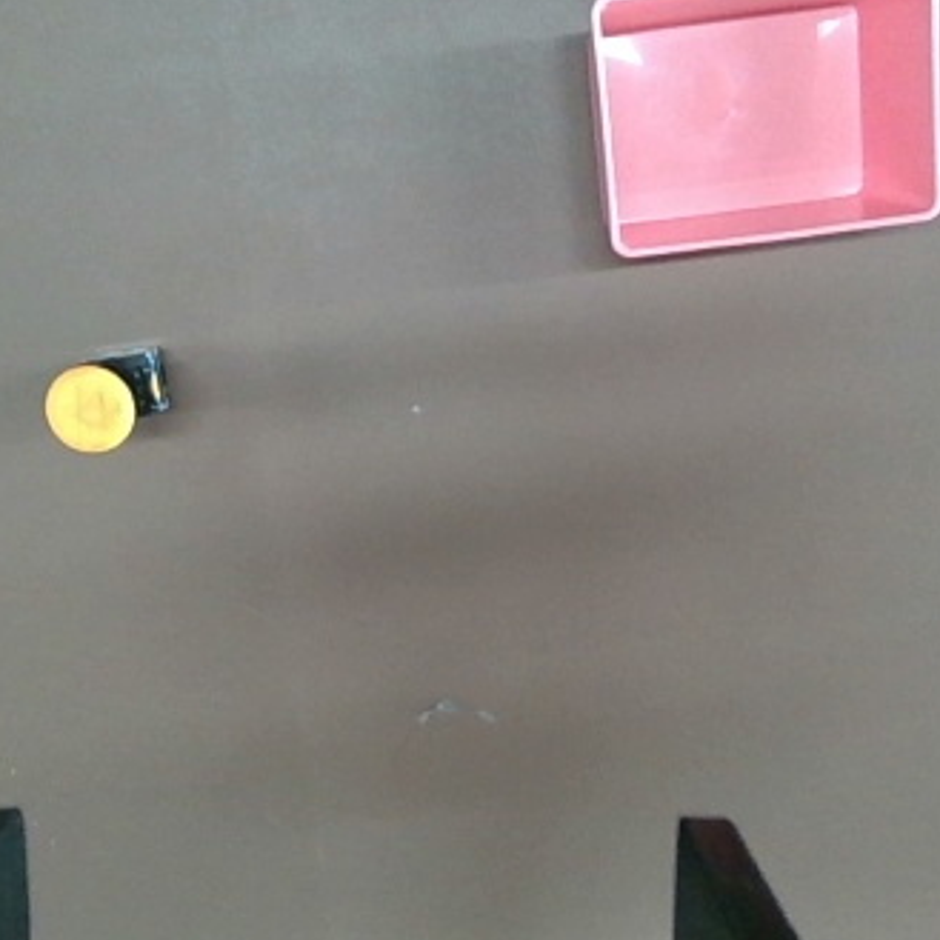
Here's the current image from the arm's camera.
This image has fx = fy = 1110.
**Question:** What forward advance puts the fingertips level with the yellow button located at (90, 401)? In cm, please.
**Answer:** Close to 32.9 cm.

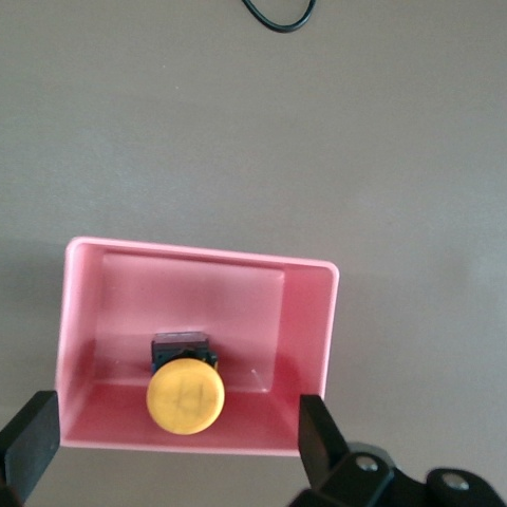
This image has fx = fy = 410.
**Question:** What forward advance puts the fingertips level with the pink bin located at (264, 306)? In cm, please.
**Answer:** Close to 12.8 cm.

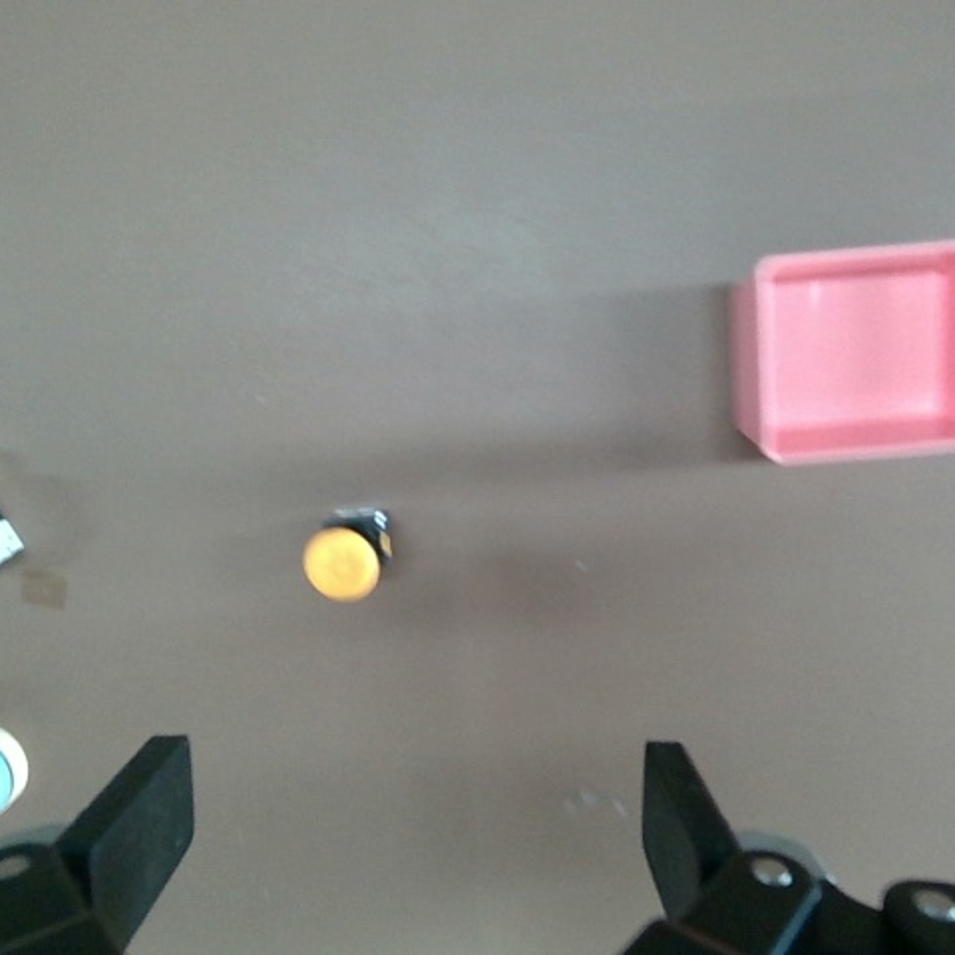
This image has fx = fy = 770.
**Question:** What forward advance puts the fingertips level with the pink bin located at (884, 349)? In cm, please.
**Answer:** Close to 32.5 cm.

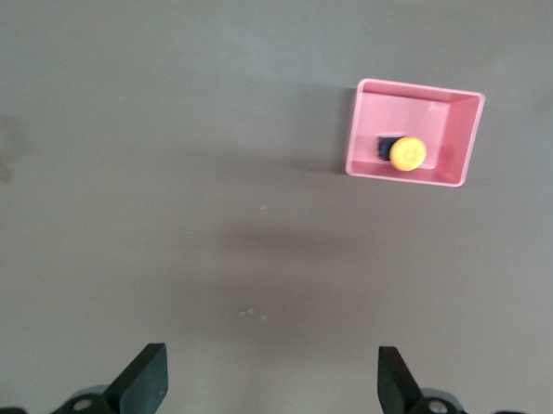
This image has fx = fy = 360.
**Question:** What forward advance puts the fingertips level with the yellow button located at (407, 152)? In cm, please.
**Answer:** Close to 26.1 cm.

